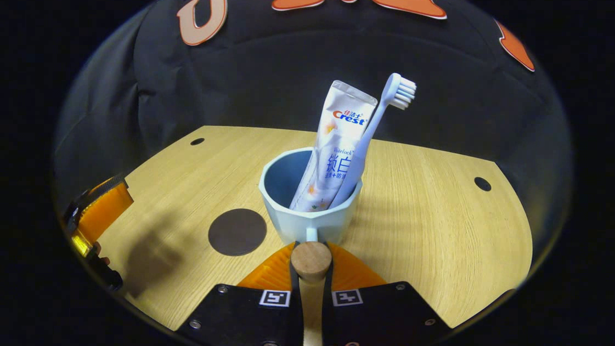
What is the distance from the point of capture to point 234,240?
0.681 ft

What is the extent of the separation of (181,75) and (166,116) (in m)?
0.189

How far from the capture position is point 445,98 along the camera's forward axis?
288 millimetres

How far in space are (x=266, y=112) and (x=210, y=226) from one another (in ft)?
1.364

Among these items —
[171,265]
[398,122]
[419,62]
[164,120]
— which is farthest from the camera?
[164,120]

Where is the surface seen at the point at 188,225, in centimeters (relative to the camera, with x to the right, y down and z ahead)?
(-18.6, 9.1, 22.7)

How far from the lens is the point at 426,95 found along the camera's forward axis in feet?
1.007

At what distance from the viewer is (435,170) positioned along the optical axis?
0.315m

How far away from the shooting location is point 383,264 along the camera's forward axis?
17.1 centimetres

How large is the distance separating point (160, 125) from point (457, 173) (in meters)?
0.966

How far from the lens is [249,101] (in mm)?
505

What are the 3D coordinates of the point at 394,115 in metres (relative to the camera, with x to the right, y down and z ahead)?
(0.207, -0.159, 0.379)

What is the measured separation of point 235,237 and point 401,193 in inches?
10.41

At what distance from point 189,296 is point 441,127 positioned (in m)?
0.596

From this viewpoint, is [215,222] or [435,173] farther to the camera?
[435,173]

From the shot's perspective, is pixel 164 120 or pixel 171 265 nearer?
pixel 171 265

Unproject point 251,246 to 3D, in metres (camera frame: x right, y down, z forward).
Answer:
(-0.070, 0.103, 0.201)

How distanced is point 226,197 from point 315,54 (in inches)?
15.51

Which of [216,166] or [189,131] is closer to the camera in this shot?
[216,166]

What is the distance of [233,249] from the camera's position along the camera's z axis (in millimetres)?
196

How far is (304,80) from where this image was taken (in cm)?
39.7

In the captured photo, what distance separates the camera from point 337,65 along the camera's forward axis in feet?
1.118

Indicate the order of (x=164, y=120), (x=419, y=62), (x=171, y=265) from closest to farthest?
(x=171, y=265) < (x=419, y=62) < (x=164, y=120)
